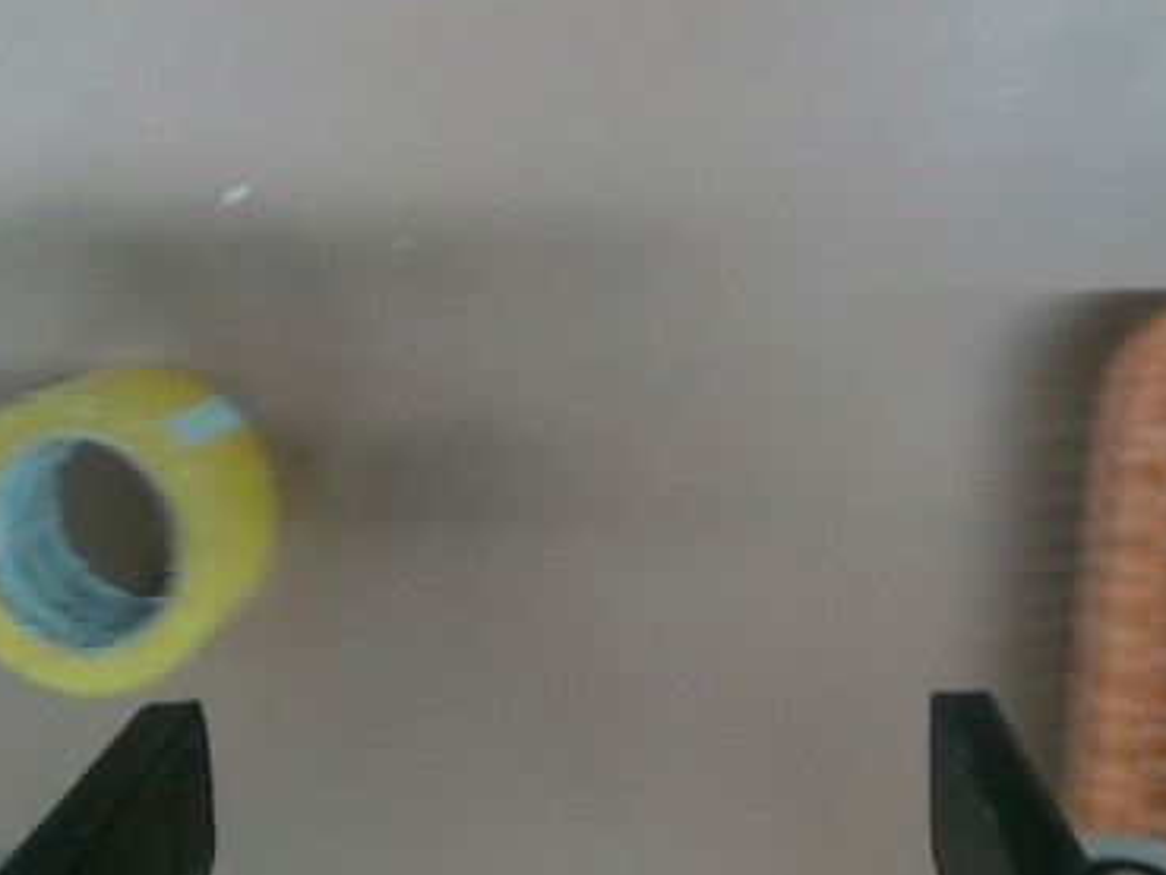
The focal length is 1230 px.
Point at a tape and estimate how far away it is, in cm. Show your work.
Location: (86, 633)
Endpoints: (40, 392), (176, 664)
Apparent size = sqrt((176 - 40)^2 + (664 - 392)^2) = 304 px
True size: about 10.4 cm
Depth = focal length * true size / apparent size = 1230 * 10.4 / 304 = 42.1 cm
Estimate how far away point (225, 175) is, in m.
0.44
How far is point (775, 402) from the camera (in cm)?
42.9
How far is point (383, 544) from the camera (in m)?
0.45
